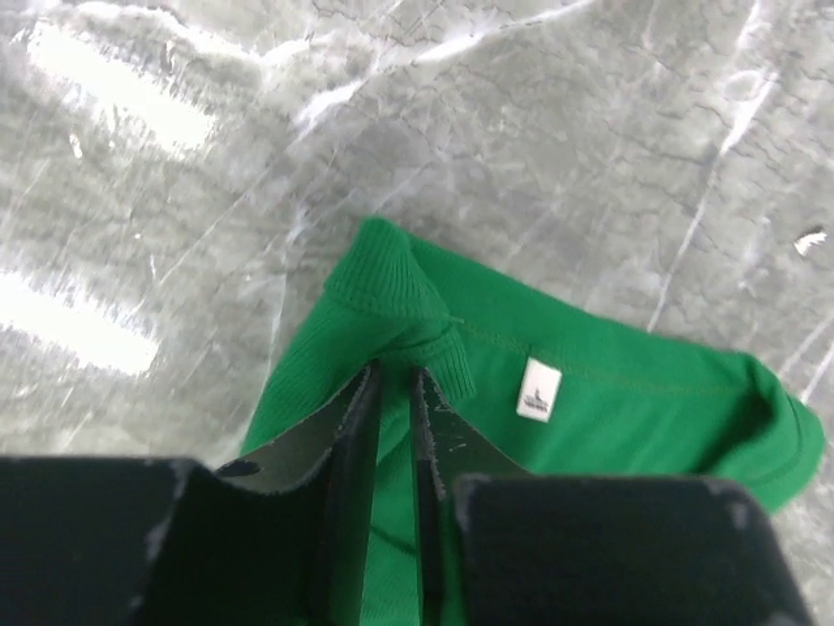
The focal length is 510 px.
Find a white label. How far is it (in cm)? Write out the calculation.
Location: (540, 385)
Endpoints: (531, 418), (545, 365)
Span in pixels = sqrt((545 - 531)^2 + (418 - 365)^2) = 55 px
Physical span ≈ 1.9 cm
Depth = focal length * physical span / span in pixels = 510 * 1.9 / 55 = 17.6 cm
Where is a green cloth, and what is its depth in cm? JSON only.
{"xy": [647, 403], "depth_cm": 18.9}
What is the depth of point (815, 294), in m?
0.205
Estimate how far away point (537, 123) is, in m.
0.154
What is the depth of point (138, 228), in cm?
13.2
